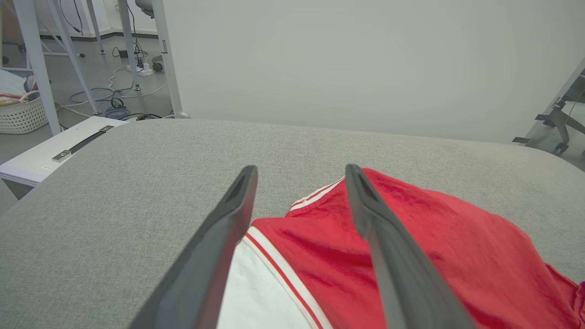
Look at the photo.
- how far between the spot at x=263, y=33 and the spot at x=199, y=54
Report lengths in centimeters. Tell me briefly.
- The distance is about 18.8 centimeters.
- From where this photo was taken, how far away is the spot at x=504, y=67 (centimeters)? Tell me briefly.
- It's roughly 61.2 centimeters from the lens.
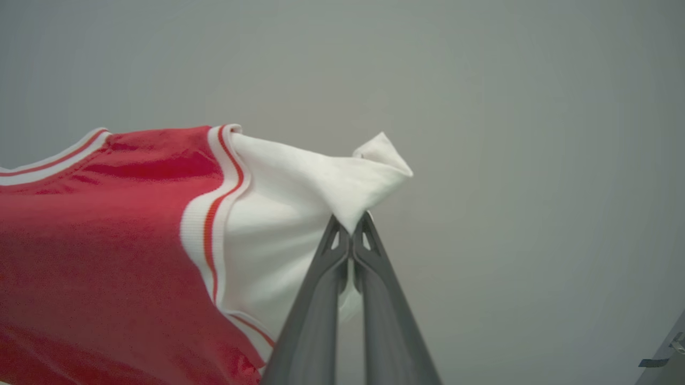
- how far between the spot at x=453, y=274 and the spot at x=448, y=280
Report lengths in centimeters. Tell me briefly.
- The distance is about 1.3 centimeters.
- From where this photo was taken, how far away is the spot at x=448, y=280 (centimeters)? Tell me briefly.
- It's roughly 36.9 centimeters from the lens.
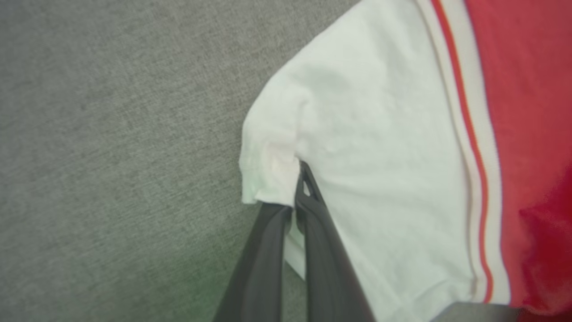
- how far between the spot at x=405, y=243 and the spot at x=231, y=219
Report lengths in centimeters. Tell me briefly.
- The distance is about 8.2 centimeters.
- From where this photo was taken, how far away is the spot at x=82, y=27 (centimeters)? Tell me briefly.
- It's roughly 8.8 centimeters from the lens.
